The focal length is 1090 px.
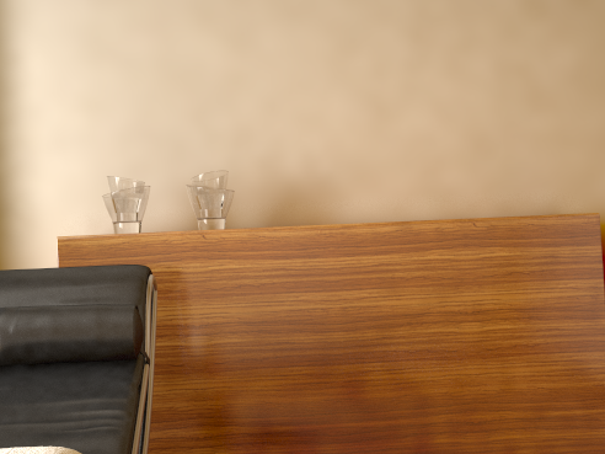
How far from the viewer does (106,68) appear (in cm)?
379

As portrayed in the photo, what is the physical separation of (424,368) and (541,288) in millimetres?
439

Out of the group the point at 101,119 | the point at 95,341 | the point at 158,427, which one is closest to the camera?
the point at 95,341

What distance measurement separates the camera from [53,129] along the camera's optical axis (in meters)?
3.77

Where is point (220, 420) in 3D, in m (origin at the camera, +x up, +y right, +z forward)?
(-0.58, -0.25, 3.31)

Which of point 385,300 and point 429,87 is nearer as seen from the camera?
point 385,300

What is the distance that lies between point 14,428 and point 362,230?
51.2 inches

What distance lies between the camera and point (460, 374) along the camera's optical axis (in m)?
3.33

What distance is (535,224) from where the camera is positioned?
336cm

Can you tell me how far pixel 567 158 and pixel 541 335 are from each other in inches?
30.4

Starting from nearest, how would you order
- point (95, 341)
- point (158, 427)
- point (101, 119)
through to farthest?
point (95, 341), point (158, 427), point (101, 119)

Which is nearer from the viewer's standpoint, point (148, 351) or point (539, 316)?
point (148, 351)

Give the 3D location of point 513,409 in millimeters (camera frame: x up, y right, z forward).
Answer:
(-557, 647, 3333)

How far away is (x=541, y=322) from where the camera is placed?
3345 millimetres

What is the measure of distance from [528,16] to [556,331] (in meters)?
1.18

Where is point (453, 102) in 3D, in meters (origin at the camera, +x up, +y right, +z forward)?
(0.44, 0.53, 3.81)

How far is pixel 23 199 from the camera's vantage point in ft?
12.3

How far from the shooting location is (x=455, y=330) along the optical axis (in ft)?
11.0

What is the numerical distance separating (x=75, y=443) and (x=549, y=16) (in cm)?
234

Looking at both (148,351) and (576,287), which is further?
(576,287)

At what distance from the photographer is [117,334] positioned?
255cm

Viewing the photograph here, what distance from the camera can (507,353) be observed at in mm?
3339

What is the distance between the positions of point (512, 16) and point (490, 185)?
2.00ft
